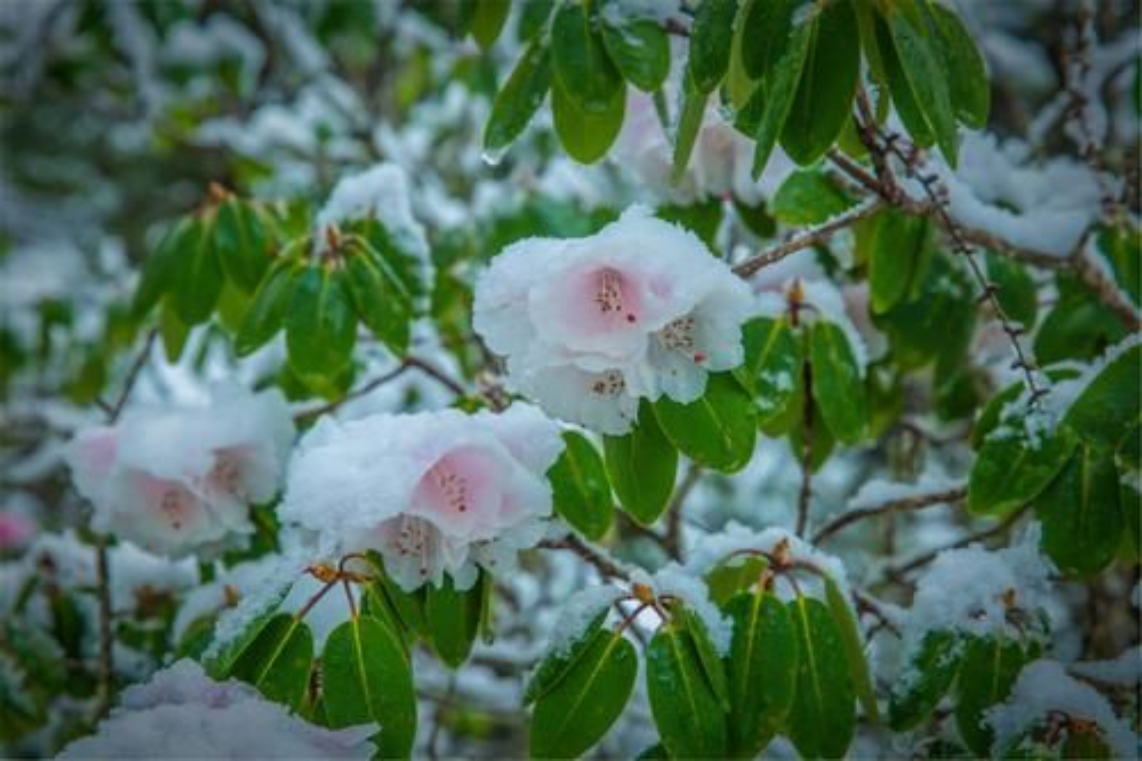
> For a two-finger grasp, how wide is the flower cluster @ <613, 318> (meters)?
~0.117 m
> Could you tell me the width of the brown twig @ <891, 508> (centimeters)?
~0.5 cm
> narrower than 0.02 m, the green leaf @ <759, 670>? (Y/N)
N
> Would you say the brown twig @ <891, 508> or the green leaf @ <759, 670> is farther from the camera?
The brown twig
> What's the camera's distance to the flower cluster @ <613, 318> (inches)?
~28.2 in
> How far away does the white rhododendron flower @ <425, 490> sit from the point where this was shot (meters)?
~0.769 m
